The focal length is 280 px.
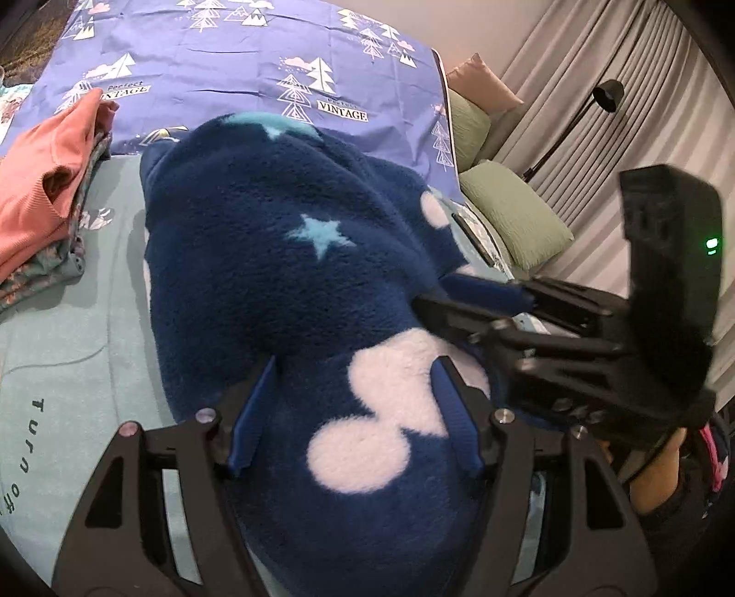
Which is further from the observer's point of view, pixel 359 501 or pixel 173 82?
pixel 173 82

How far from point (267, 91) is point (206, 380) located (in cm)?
67.0

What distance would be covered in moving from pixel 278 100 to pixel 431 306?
2.123ft

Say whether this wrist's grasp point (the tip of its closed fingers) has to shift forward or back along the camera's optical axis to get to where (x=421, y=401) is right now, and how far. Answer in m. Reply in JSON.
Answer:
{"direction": "back", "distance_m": 0.033}

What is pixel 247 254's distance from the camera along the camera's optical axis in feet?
0.34

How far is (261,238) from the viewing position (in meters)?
0.11

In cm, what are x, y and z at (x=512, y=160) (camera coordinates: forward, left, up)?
(116.9, -80.6, 65.7)

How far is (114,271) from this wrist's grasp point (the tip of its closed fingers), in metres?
0.19

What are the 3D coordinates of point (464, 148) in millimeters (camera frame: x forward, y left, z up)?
(1108, -499, 646)

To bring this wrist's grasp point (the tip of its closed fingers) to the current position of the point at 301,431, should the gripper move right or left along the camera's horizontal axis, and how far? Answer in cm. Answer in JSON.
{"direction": "left", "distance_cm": 1.9}

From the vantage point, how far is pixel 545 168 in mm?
1019

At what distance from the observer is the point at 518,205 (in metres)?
0.97

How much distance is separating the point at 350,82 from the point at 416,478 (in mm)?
923

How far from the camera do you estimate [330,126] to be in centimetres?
61.0

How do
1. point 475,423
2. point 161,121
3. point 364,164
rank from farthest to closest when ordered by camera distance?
point 161,121, point 364,164, point 475,423

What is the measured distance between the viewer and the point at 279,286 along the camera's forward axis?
0.10 m

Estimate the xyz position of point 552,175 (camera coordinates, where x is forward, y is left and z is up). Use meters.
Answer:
(0.993, -0.917, 0.526)

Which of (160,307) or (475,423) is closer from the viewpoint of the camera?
(475,423)

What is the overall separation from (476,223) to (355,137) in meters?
0.41

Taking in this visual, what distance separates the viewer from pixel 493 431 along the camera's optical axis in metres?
0.07

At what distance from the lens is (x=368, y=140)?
67.9 centimetres

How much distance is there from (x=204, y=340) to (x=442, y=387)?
97 mm

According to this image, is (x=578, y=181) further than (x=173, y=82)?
Yes

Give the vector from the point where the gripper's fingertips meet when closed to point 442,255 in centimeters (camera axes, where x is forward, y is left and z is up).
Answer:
(4.1, -5.5, 5.6)

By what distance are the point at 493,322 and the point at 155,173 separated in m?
0.19

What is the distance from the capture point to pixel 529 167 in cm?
110.3

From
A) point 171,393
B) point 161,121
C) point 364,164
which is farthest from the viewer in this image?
point 161,121
